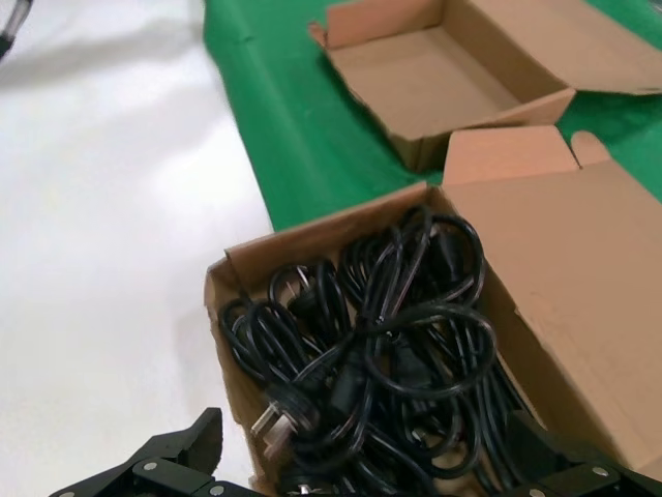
The distance from the camera to the spot at [561, 231] is 34.2 centimetres.
The distance from the camera to the spot at [577, 71] is 44.7 centimetres.
The distance from the camera to the spot at [441, 462] is 26.0 centimetres.
The distance from the camera to the spot at [156, 448] is 10.9 centimetres.
